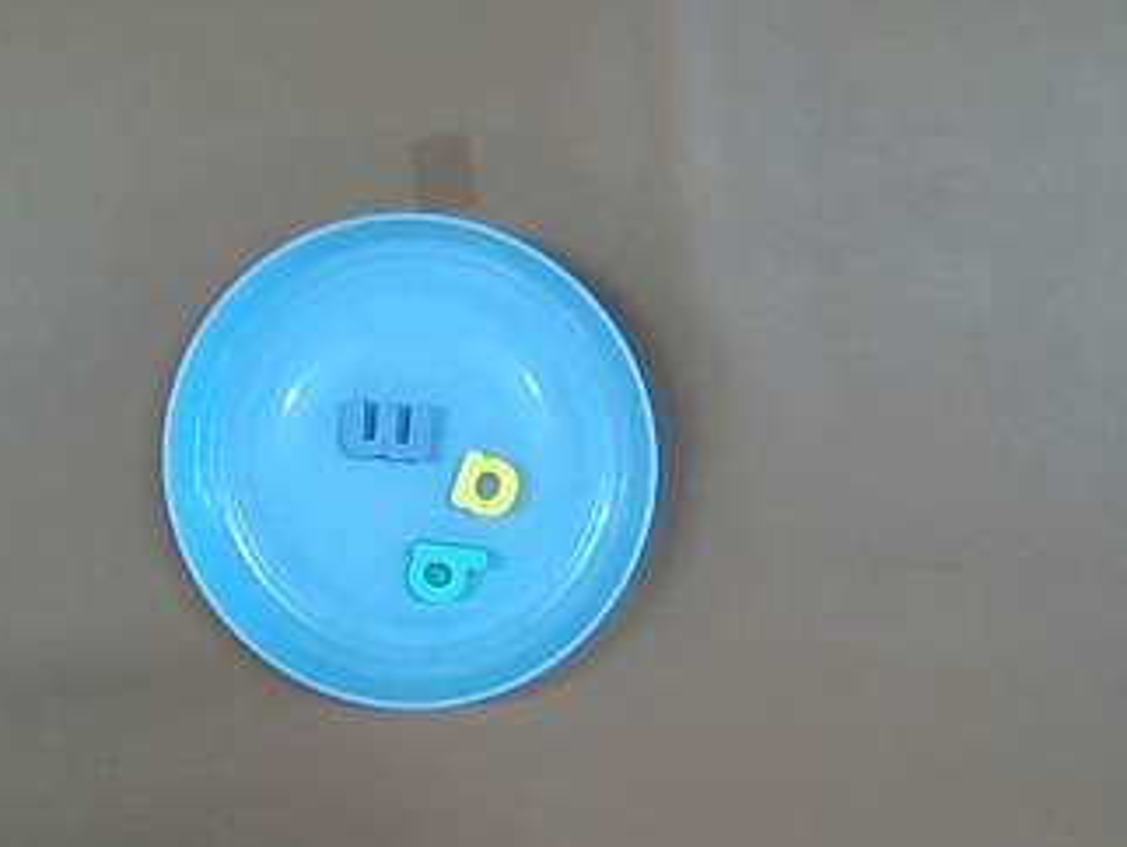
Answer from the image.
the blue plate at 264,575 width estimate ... 199 mm.
